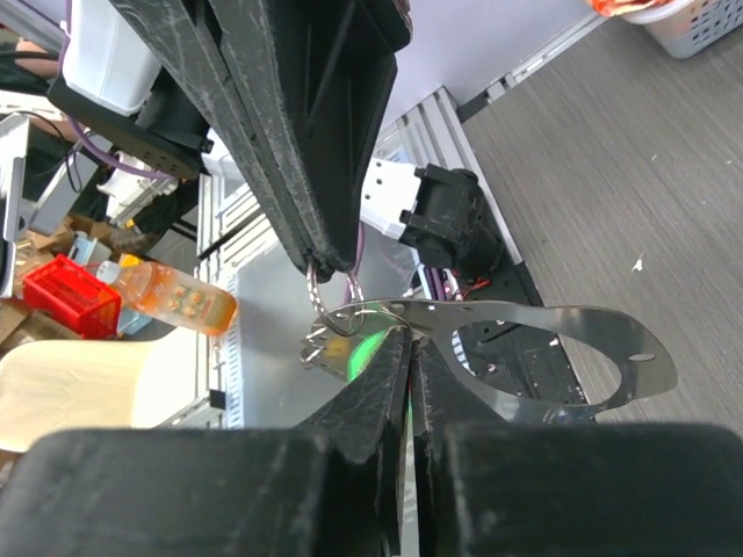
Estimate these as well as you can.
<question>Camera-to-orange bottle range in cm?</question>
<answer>73 cm.</answer>
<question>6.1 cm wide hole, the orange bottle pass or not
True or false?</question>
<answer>False.</answer>
